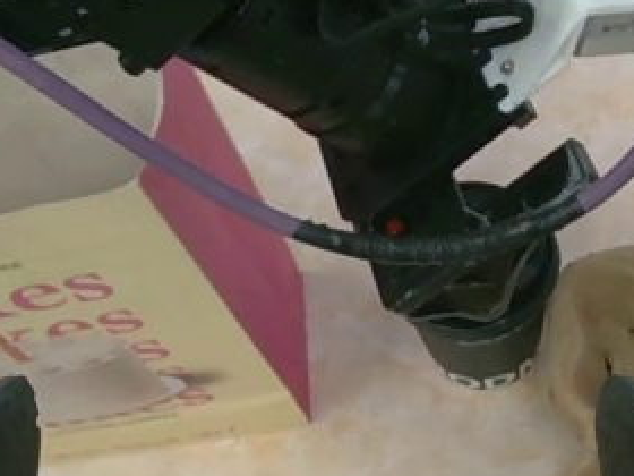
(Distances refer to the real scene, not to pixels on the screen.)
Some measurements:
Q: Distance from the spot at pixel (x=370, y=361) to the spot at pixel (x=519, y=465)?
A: Roughly 0.112 m.
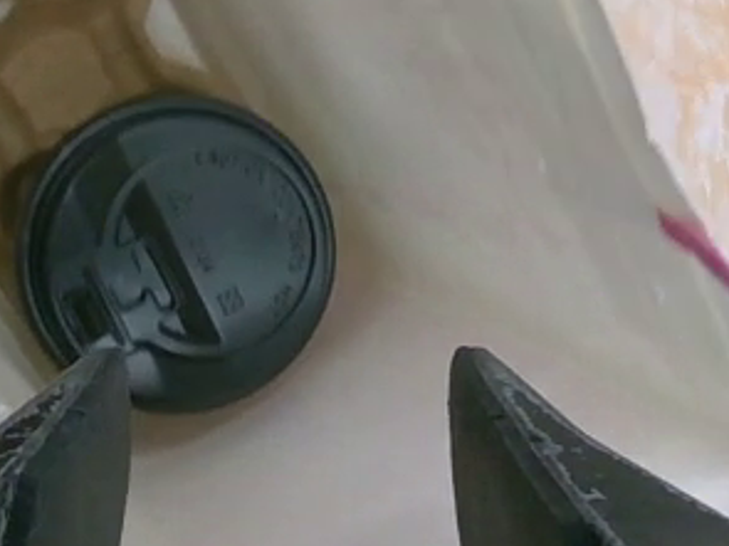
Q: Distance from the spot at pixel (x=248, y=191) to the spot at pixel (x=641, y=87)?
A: Roughly 0.346 m.
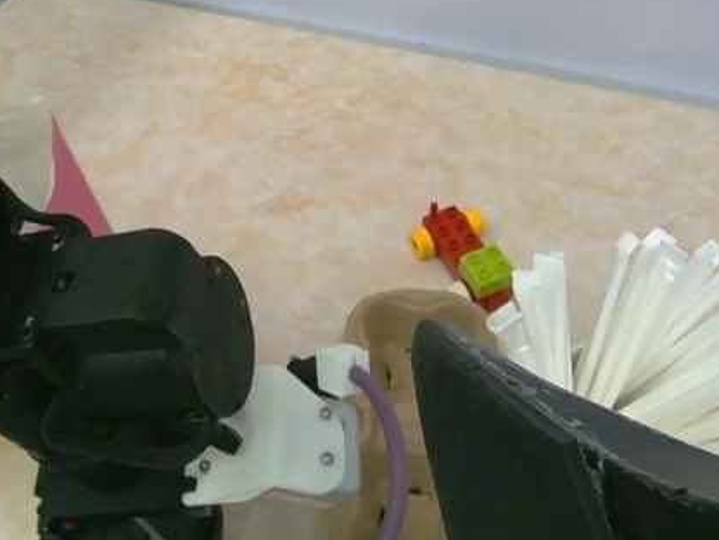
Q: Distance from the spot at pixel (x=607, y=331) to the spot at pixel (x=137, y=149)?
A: Roughly 0.538 m.
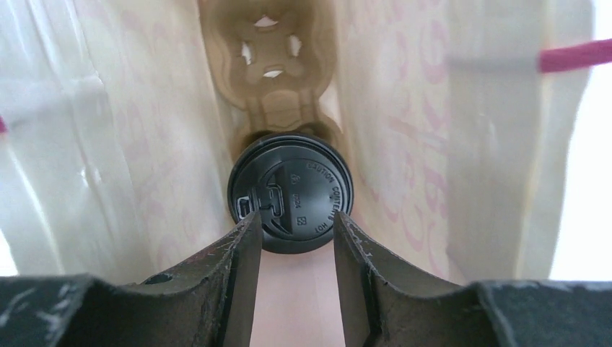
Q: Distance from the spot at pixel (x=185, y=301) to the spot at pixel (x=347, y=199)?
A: Roughly 0.138 m.
